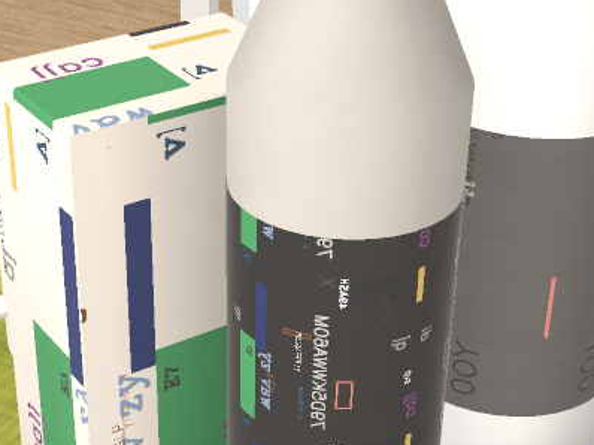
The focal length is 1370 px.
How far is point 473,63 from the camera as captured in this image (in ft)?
1.498

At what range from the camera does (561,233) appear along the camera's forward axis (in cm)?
47.8

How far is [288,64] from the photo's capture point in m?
0.395

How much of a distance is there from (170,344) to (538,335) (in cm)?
13.2

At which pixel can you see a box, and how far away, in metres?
(118,268), 0.453 metres

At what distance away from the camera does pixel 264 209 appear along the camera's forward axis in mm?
415

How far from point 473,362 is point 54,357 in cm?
15.3

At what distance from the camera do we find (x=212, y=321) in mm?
488

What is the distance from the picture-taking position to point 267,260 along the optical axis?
0.422m

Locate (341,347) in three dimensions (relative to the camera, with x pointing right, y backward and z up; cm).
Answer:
(1.4, -42.8, -3.9)

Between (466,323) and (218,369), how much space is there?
0.092m

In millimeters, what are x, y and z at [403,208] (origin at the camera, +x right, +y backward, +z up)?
(31, -408, 4)

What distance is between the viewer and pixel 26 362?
0.512 m

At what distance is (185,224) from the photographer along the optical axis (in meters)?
0.462

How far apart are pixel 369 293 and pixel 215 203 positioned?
7.4 cm
